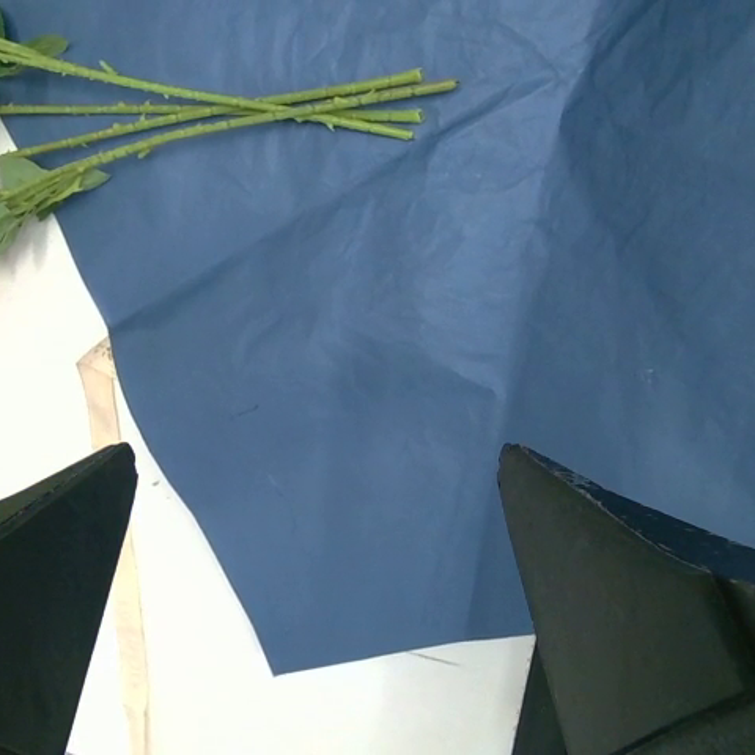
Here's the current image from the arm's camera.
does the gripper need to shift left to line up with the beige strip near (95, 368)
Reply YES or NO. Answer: YES.
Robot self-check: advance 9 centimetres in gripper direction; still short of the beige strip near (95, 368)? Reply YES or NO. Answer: YES.
